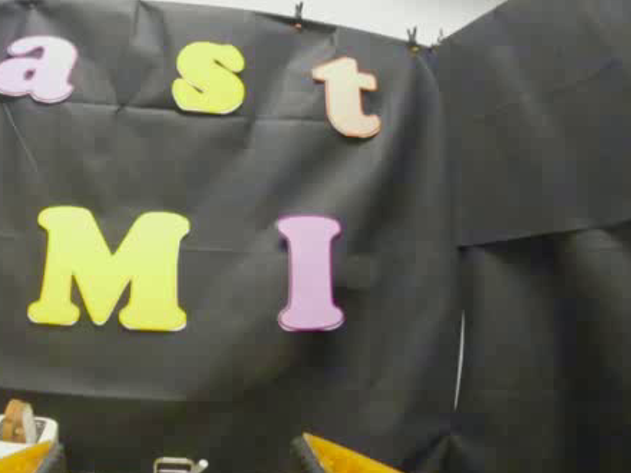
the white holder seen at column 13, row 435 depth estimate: 0.584 metres
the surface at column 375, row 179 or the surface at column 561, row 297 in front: the surface at column 561, row 297
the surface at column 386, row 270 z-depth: 1.165 metres
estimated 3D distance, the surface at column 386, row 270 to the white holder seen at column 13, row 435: 0.916 metres
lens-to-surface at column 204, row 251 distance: 1.027 metres
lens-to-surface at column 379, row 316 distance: 1.117 metres
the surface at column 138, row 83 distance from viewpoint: 1.117 metres
